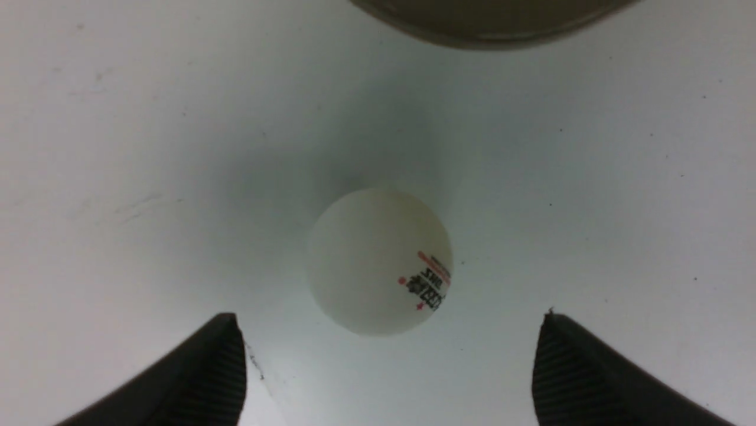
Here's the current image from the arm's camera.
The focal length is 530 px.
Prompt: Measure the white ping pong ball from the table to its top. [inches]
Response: approx. 1.5 inches

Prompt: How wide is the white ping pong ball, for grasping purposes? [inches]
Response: approx. 1.4 inches

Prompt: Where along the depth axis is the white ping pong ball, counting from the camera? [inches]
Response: approx. 4.9 inches

